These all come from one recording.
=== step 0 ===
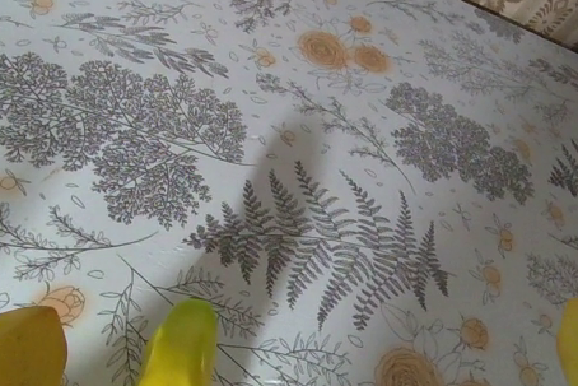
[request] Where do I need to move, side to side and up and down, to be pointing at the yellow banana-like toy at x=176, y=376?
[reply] Left: 4.4 centimetres; down: 7.1 centimetres
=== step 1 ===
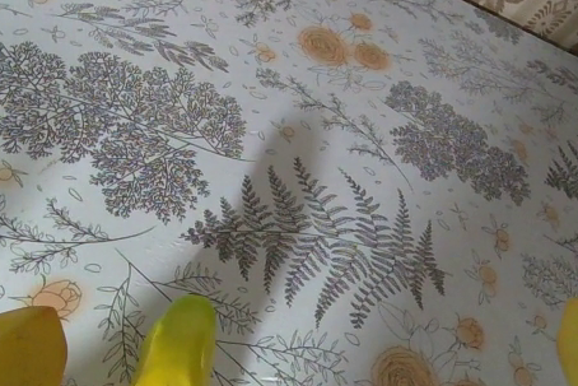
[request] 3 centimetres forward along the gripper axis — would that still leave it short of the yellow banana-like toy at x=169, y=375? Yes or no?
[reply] Yes
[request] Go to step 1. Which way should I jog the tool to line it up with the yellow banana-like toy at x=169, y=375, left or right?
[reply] Left
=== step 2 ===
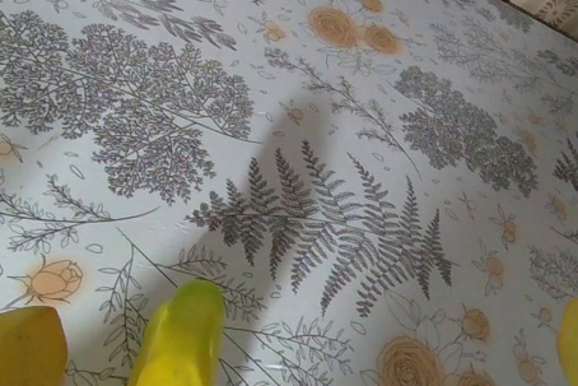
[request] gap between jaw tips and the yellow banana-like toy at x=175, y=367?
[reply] Approximately 8.4 centimetres
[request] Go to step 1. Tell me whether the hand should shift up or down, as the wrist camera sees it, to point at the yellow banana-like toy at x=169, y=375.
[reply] Down
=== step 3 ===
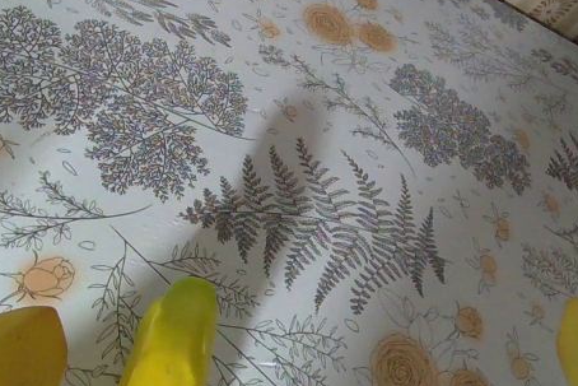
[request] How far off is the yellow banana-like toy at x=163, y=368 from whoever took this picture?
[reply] Approximately 15.5 centimetres
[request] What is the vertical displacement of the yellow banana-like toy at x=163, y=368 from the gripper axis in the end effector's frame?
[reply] Down: 5.9 centimetres
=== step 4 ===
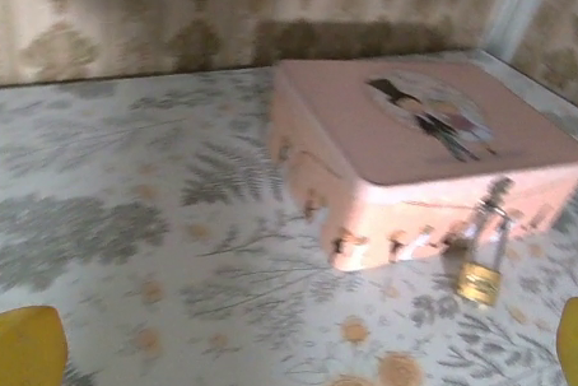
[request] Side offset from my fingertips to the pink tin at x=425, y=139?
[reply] Right: 9.4 centimetres
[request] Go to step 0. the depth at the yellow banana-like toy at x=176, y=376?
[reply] Approximately 16.6 centimetres
